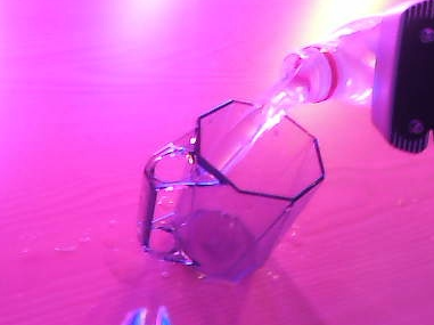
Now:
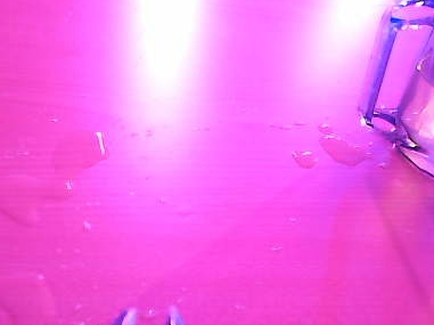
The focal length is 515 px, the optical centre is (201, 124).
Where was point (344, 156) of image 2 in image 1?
[129, 274]
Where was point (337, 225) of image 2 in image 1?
out of view
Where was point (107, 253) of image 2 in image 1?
out of view
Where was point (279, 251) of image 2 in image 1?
out of view
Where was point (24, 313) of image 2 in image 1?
out of view
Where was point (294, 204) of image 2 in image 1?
out of view
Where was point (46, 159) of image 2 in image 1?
out of view
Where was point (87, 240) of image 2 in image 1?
out of view
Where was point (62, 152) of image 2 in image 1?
out of view
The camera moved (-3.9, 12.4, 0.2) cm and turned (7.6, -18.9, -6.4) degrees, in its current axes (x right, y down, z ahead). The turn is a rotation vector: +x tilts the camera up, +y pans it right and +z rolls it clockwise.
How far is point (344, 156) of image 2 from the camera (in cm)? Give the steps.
Same point in image 1: (129, 274)
Lens distortion: small
Without the rotation = (129, 274) rotated by (-7.6, 18.9, 6.4) degrees = (280, 353)
Disparity in y = 353 − 156 = 197 px
Pixels from centre = 353 − 124 = 229 px
Depth = (focal length × move down − pixels from centre × move ahead) / disparity = (515 × 12.4 − 229 × 0.2) / 197 = (6386 − 45.8) / 197 = 6340.2 / 197 = 32.2 cm
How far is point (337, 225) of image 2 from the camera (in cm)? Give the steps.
Same point in image 1: out of view, so can't triangulate
Estimated depth ≈ 27.6 cm
